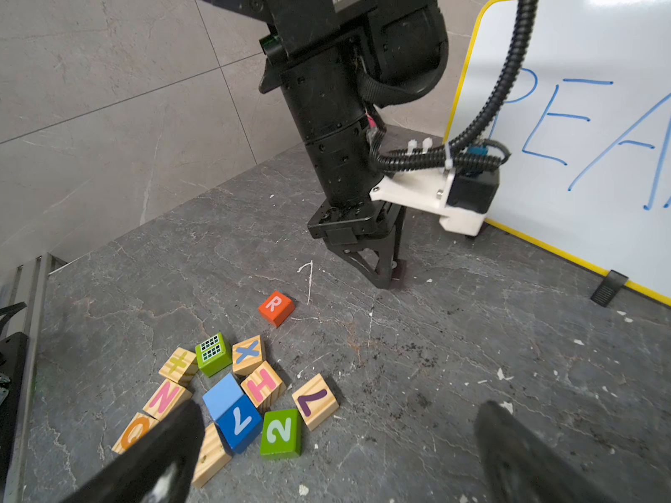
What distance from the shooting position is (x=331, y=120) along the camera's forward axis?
207mm

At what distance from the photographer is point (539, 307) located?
10.62 inches

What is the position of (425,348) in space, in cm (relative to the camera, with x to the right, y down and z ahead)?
(8.6, 8.6, 26.6)

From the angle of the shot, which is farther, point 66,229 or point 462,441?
point 66,229

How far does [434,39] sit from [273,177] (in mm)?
437

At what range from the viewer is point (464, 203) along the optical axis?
0.205 metres

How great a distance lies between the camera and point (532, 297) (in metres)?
0.278

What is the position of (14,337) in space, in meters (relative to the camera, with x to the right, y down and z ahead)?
(-0.426, 0.107, 0.386)

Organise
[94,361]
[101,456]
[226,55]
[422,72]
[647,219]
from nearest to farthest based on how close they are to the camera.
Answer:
[422,72], [647,219], [101,456], [94,361], [226,55]

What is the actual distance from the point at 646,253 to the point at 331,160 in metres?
0.281

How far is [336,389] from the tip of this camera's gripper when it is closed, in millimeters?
175

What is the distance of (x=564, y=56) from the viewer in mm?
257

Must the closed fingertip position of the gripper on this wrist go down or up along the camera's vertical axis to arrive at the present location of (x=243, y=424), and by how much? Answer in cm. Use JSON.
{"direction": "down", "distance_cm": 8.5}

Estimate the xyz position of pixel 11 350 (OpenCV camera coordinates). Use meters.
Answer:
(-0.412, 0.118, 0.370)

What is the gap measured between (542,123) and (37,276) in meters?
0.776

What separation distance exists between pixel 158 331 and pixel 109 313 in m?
0.102

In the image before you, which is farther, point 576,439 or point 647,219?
point 647,219

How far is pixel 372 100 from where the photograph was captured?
20.6 centimetres

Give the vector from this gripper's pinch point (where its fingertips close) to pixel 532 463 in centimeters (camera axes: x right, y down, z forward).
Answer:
(4.4, -0.3, -2.9)

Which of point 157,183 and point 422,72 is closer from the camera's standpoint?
point 422,72

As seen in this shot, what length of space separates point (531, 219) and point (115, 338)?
1.677 feet

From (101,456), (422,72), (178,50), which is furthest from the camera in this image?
(178,50)

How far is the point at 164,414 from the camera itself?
0.260 metres

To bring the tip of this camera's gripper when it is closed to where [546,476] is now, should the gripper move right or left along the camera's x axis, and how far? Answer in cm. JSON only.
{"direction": "right", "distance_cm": 4.4}

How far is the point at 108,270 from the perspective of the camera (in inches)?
18.41

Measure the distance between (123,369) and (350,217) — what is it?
12.08 inches

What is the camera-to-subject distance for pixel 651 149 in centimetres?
22.3
